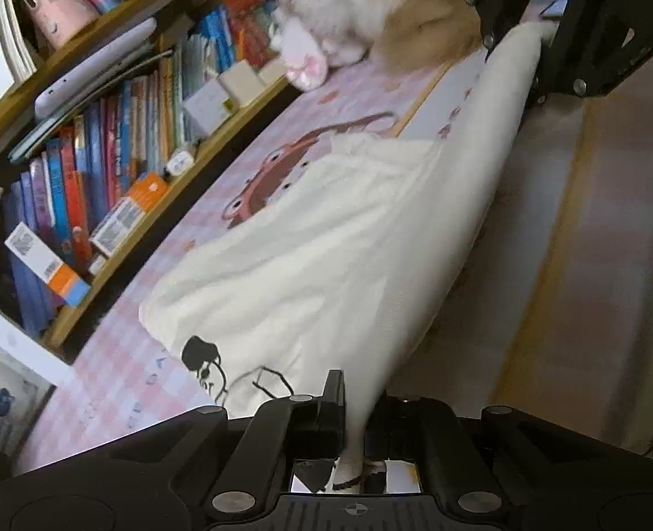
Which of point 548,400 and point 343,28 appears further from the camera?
point 343,28

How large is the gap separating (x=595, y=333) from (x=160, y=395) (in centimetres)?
32.8

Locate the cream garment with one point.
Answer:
[335, 239]

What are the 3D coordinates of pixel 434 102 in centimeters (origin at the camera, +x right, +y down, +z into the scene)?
(10.9, -17.0, 40.3)

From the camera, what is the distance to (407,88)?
0.466 metres

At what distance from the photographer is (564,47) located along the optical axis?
14.8cm

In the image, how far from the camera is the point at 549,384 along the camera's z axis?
16.7 cm

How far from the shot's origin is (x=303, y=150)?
503 millimetres

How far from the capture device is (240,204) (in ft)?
1.635

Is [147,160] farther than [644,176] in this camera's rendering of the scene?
Yes

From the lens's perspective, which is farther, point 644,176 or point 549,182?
point 549,182

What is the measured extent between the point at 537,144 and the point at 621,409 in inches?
8.14

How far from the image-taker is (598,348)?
163mm

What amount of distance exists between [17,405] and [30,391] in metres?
0.034

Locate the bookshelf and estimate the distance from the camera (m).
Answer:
(93, 143), 0.569 m

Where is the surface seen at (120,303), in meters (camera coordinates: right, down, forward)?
(-0.286, 0.051, 0.532)

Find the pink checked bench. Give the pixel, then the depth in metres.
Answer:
(200, 227), 0.527 metres

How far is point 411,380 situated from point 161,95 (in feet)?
2.074

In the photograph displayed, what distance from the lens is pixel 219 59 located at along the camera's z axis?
0.681 meters

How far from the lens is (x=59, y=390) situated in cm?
48.4
